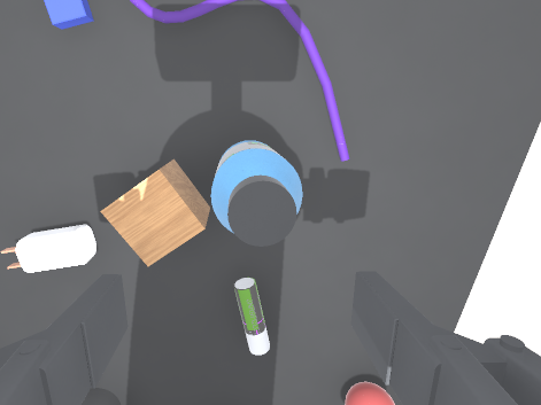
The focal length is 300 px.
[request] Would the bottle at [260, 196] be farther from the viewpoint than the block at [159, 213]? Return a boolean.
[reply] false
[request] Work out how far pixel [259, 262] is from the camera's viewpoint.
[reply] 25 cm
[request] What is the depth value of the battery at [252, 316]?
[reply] 24 cm
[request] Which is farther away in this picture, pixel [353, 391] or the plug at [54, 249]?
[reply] pixel [353, 391]
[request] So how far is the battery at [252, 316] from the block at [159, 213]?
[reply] 12 cm
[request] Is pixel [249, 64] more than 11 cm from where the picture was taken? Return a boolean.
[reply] true
